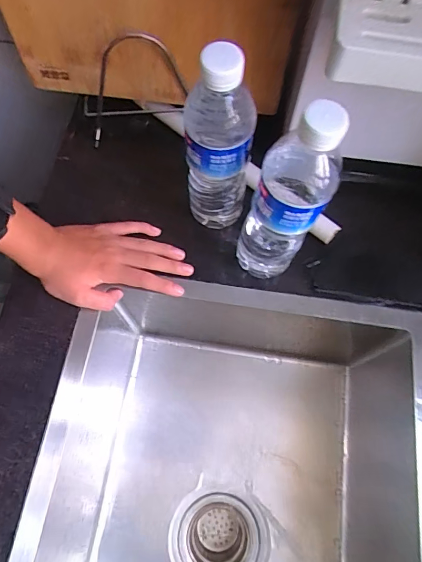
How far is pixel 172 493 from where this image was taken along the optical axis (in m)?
0.547

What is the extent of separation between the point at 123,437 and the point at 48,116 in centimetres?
53.0

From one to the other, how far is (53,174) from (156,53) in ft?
0.850

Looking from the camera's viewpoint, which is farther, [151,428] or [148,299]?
[151,428]

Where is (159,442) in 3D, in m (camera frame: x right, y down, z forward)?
(-0.077, 0.242, 0.577)

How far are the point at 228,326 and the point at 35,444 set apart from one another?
0.898 ft

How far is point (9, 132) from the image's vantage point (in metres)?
0.683

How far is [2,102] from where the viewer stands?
0.641 metres

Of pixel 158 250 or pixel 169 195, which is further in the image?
pixel 169 195

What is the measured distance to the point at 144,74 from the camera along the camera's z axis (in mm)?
470

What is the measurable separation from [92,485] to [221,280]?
309mm

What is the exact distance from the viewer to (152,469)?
0.561 meters

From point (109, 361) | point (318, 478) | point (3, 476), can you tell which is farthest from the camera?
point (109, 361)

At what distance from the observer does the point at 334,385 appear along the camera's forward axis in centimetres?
59.3

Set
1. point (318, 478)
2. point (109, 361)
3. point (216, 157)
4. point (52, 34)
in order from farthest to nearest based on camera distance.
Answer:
1. point (109, 361)
2. point (318, 478)
3. point (52, 34)
4. point (216, 157)

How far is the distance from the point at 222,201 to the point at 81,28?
244 mm

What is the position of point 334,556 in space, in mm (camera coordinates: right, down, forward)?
(162, 362, 507)

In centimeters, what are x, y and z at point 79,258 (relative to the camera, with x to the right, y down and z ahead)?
(-14.7, -2.6, 43.2)

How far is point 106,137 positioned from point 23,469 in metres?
0.417

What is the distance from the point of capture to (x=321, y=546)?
1.683 ft

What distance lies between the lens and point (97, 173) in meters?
0.581

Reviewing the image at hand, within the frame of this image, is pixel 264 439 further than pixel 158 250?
Yes

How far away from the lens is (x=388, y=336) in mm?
455
